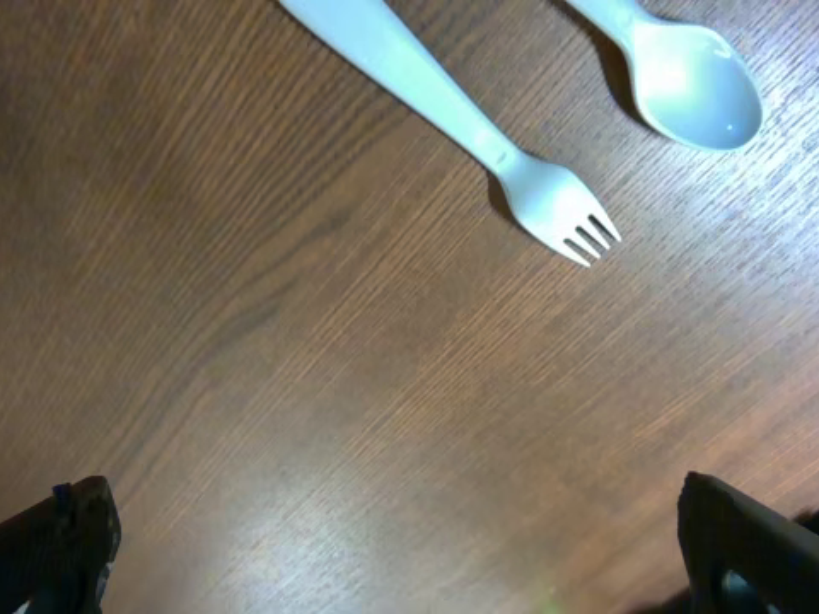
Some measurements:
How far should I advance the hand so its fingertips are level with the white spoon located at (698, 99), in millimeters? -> 129mm
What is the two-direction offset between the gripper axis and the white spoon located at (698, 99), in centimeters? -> right: 10.7cm / up: 5.7cm
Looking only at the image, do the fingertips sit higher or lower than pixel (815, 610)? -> higher
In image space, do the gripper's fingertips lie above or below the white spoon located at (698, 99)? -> below
